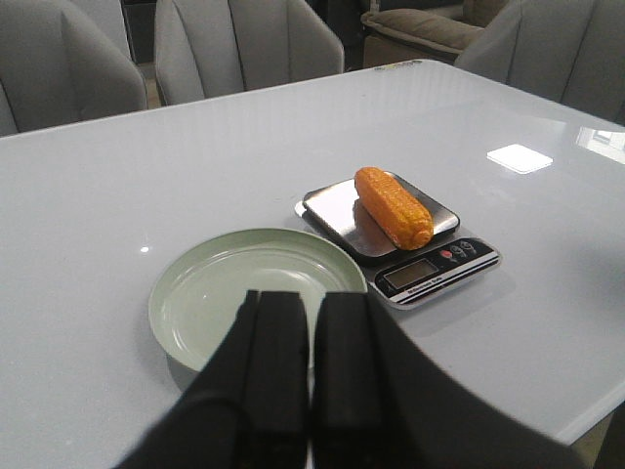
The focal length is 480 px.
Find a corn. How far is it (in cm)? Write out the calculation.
Pixel: (395, 210)
Opposite edges: (376, 220), (409, 192)
Apparent size = √((409 - 376)² + (220 - 192)²) = 43 px
Actual size ≈ 4.5 cm
Distance from the camera = focal length × actual size / apparent size = 480 × 4.5 / 43 = 50.2 cm
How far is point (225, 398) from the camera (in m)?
0.07
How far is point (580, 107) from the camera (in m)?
1.10
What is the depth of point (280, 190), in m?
0.65
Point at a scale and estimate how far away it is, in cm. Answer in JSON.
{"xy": [406, 277], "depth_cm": 46.7}
